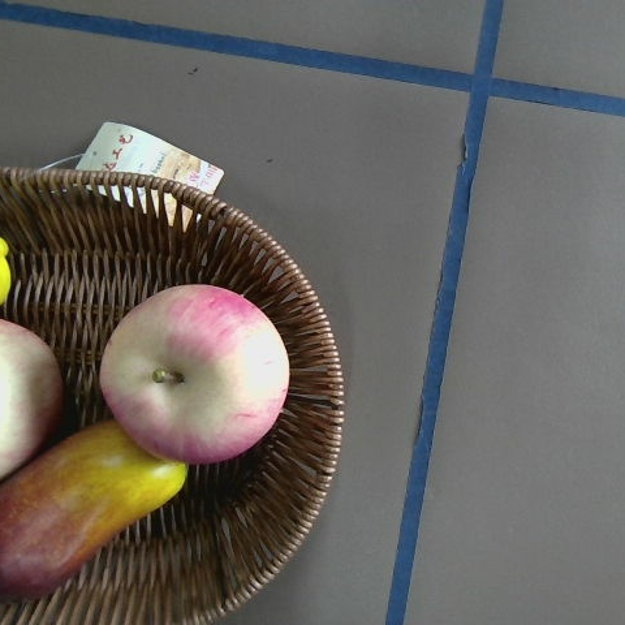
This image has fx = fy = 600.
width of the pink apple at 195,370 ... 79 millimeters
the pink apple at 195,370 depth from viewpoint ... 252 millimeters
